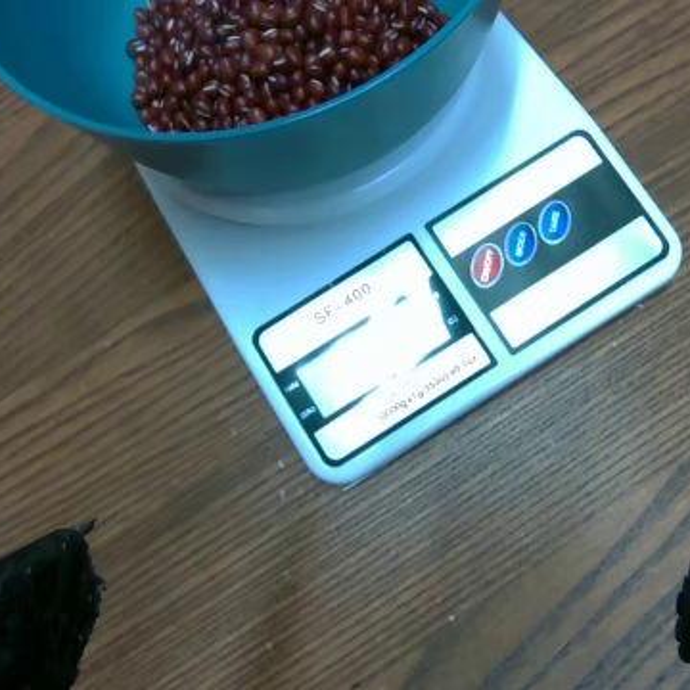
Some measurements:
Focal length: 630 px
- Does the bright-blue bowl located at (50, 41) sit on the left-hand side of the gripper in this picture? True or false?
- true
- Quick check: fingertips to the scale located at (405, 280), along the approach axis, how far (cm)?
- 13.6 cm
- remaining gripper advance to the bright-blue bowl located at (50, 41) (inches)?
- 5.9 in
